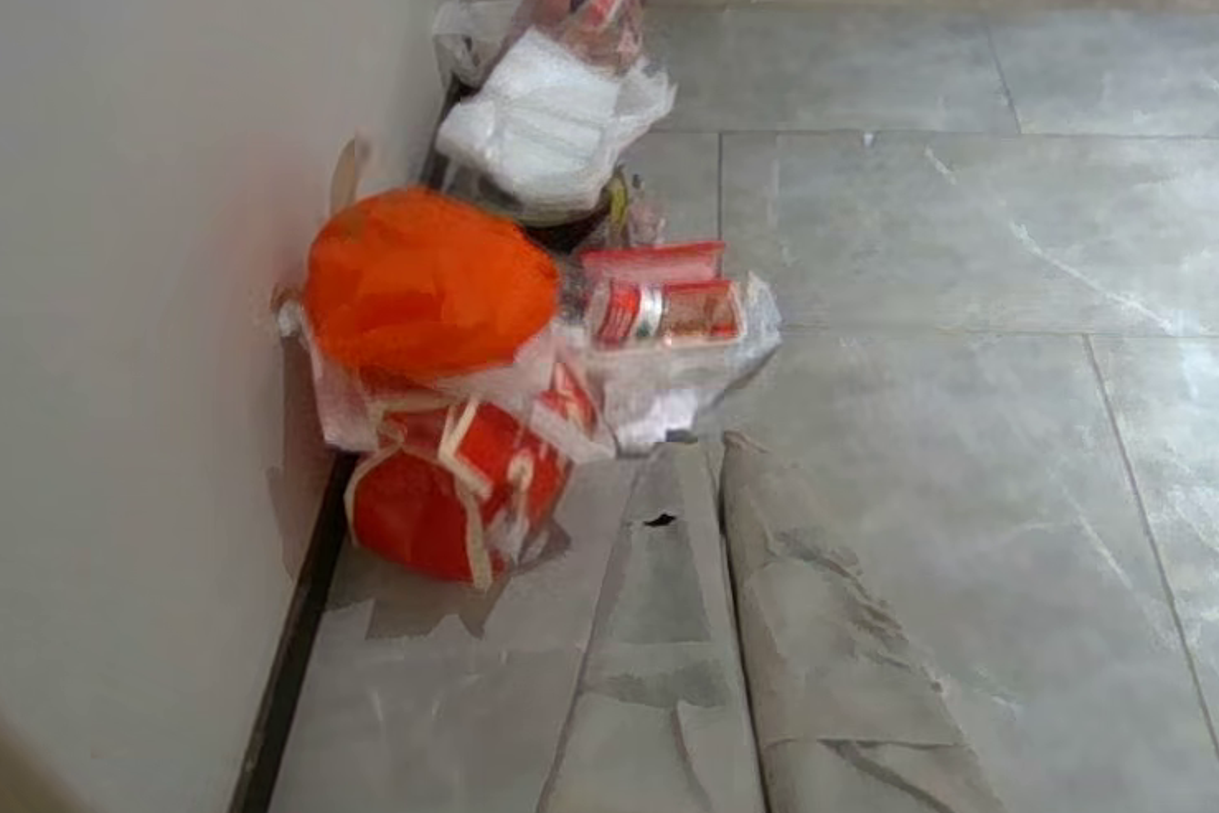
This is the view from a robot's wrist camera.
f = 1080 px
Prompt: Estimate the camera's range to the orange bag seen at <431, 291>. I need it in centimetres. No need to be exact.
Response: roughly 78 centimetres

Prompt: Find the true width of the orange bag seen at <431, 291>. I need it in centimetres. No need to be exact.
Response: roughly 19 centimetres

